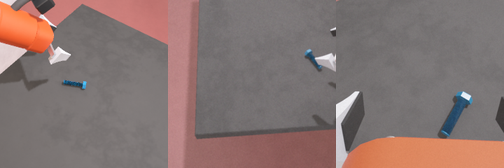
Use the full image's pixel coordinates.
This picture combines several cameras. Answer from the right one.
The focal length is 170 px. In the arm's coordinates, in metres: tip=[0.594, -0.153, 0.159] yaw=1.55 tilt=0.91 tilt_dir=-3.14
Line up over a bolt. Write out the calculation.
Bolt: at (456, 112)
Spot straight below the gripper: (423, 132)
Offset right in the image: about 0.041 m
Offset up in the image: about 0.023 m
Image right, in the arm's axes = (cos(yaw), sin(yaw)) = (cos(1.55), sin(1.55)) = (0.021, 1.000)
Image up, in the arm's axes = (-sin(yaw), cos(yaw)) = (-1.000, 0.021)
Move = offset right * image right + offset up * image up = 0.041 * (0.021, 1.000) + 0.023 * (-1.000, 0.021) = (-0.022, 0.041) m
Target = tip + move = (0.594, -0.153) + (-0.022, 0.041) = (0.572, -0.112) m
Length of the move = sqrt((-0.022)^2 + 0.041^2) = 0.047 m
Lined up to begin with (within 0.02 m)? 0.047 >= 0.02, so no
